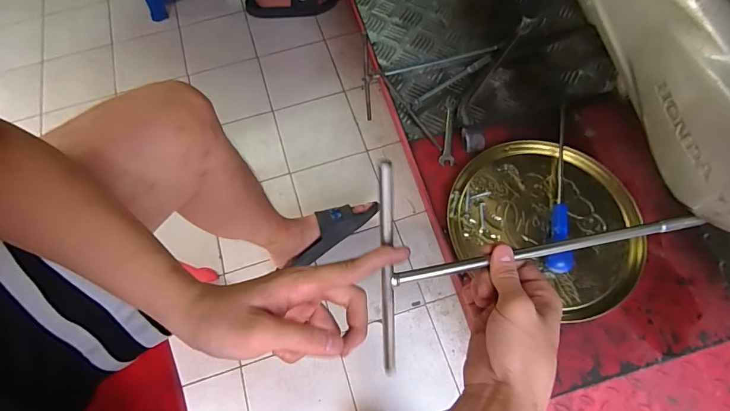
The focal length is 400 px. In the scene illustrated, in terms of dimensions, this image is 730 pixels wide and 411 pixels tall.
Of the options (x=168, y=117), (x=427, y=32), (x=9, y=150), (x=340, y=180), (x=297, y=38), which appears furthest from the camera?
(x=297, y=38)

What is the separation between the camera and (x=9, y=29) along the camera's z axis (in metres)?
1.230

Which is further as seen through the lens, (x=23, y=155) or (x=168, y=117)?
(x=168, y=117)

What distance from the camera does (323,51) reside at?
1153 millimetres

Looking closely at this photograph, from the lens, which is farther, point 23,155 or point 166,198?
point 166,198

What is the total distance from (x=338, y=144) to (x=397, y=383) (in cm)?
57.4

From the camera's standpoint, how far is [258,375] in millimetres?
789

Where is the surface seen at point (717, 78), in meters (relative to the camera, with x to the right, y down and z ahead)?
(0.255, -0.092, 0.288)

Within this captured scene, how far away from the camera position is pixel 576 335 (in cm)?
49.8

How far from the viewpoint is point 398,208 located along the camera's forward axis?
943 millimetres

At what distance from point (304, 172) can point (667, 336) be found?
0.758 metres

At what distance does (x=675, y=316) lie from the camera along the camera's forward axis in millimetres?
514

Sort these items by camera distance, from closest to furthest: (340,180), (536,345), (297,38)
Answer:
1. (536,345)
2. (340,180)
3. (297,38)

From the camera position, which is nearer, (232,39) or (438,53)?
(438,53)

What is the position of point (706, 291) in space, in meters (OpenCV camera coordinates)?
(0.456, 0.115, 0.530)

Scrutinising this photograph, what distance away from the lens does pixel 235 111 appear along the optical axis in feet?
3.445

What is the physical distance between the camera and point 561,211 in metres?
0.547

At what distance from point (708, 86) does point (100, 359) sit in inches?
23.28

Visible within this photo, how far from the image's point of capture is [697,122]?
1.002 ft

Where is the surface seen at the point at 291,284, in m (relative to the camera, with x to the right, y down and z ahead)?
(-0.052, 0.055, 0.278)

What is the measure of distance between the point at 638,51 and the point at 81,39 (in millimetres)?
1450

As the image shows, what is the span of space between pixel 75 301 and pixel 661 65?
57.7 centimetres

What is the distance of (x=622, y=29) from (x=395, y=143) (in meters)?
0.680
